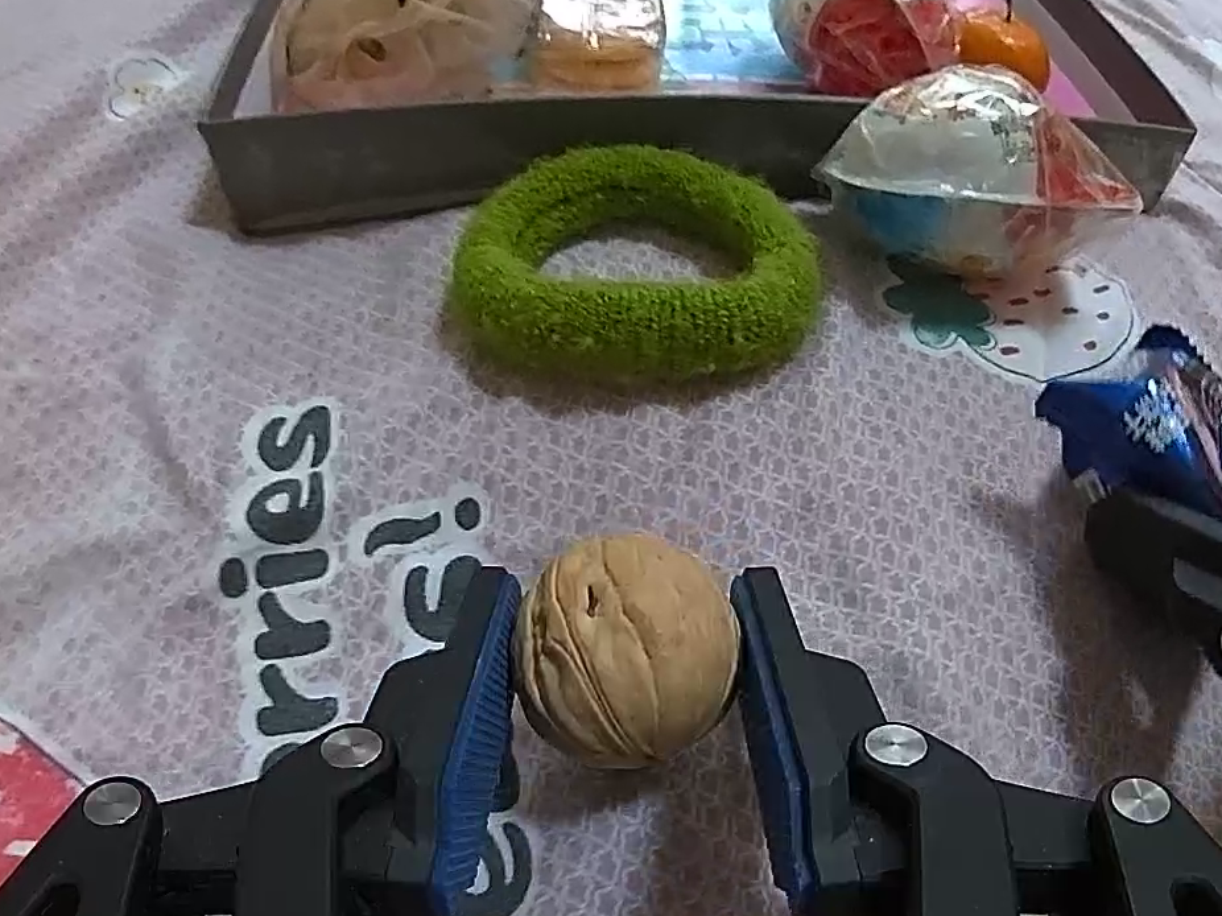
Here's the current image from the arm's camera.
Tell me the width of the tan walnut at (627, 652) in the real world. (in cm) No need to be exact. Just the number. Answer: 3
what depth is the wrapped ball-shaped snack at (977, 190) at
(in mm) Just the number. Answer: 162
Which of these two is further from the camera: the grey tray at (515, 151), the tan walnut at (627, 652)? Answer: grey tray
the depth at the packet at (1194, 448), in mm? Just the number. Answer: 116
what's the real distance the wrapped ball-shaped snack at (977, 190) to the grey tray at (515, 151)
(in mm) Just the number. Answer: 110
